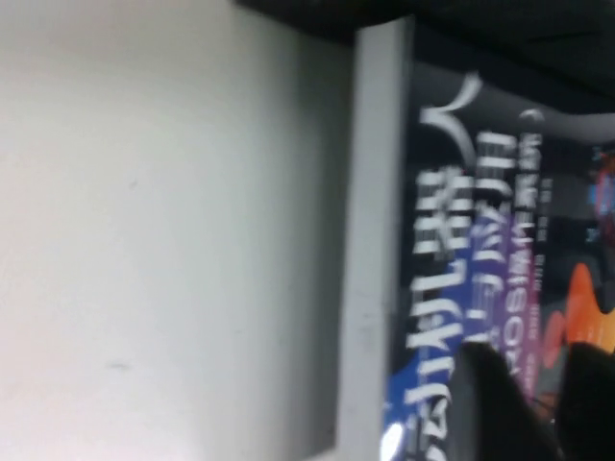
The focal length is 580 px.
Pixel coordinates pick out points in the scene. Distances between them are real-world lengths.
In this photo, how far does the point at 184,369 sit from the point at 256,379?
0.105 ft

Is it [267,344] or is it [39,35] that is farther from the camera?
[267,344]

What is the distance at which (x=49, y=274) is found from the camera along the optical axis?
0.514 feet

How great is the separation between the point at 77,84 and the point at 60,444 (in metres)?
0.099

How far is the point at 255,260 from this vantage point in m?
0.206

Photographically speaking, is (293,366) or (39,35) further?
(293,366)

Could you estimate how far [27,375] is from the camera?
0.508ft

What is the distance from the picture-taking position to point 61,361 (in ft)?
0.529

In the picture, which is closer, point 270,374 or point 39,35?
point 39,35

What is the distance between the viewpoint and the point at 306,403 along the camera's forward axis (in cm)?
23.1

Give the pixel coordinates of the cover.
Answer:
[501, 240]

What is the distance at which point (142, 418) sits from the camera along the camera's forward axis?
0.593 ft

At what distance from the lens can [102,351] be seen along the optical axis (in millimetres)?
169

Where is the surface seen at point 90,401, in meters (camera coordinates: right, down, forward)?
(-0.061, 0.047, 0.168)

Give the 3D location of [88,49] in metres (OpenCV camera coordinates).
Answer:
(-0.058, -0.051, 0.159)

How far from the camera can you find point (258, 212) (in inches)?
8.09

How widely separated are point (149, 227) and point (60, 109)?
0.041 meters

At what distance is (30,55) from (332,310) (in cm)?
14.2
